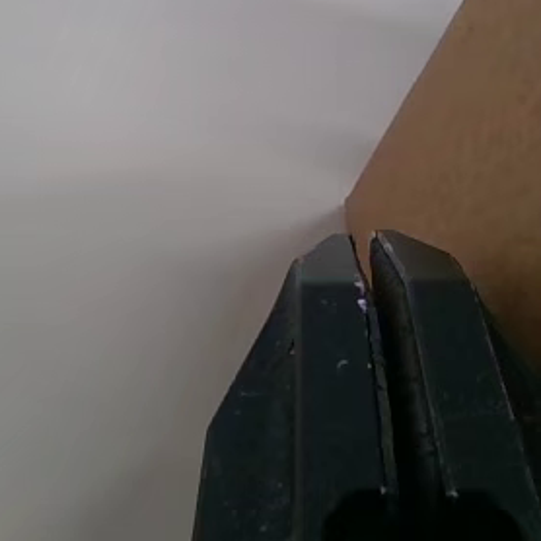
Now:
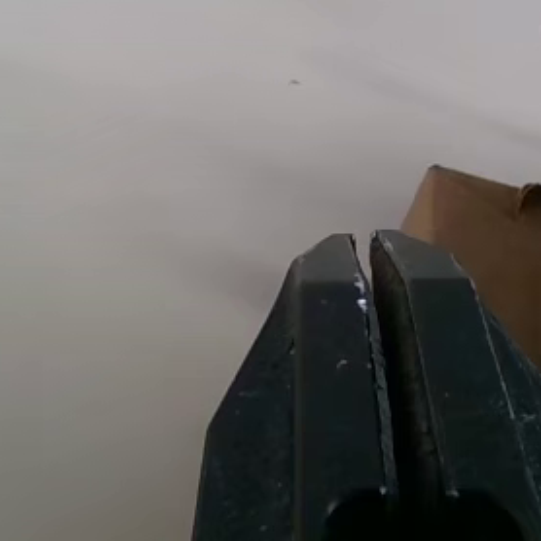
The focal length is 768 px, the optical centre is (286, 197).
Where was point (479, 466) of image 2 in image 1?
on the gripper
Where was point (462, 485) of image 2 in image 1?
on the gripper
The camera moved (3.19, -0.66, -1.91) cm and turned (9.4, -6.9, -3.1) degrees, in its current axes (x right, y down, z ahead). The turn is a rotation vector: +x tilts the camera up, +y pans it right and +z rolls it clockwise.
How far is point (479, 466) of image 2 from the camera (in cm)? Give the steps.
Same point in image 1: it moves with the camera, so can't triangulate
Depth ≈ 5.8 cm
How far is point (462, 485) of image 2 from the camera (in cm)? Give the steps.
Same point in image 1: it moves with the camera, so can't triangulate
Depth ≈ 5.7 cm
